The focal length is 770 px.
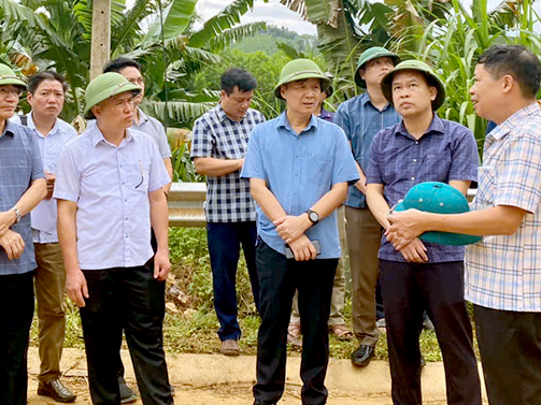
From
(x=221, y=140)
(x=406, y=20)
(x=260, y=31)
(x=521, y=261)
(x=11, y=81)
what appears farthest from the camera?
(x=260, y=31)

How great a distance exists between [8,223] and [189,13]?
8.04 metres

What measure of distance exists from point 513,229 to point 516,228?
2 centimetres

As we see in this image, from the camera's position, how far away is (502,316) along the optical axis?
3069 mm

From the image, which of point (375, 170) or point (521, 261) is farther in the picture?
point (375, 170)

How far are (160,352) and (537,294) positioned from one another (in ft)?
6.55

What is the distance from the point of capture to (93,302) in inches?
160

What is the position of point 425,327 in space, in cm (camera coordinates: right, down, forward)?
(111, 90, 573)

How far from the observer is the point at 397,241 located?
3.18 meters

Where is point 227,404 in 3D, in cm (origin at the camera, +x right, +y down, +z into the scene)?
(-26, 121, 469)

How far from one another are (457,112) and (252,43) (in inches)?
747

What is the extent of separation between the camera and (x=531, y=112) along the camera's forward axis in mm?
3034

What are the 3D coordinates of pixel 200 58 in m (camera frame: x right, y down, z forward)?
(-1.00, -2.06, 10.86)

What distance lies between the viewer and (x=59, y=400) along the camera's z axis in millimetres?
4646

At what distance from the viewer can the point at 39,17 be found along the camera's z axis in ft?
31.3

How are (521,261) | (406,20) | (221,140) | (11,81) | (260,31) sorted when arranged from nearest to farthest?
(521,261) < (11,81) < (221,140) < (406,20) < (260,31)

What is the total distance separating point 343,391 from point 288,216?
1.37 metres

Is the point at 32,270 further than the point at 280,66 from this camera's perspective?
No

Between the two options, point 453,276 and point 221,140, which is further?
point 221,140

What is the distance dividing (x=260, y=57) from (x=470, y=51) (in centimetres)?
1340

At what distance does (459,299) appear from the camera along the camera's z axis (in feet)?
13.2

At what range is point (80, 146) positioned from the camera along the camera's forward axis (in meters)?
4.01

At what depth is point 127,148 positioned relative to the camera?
4.14 metres
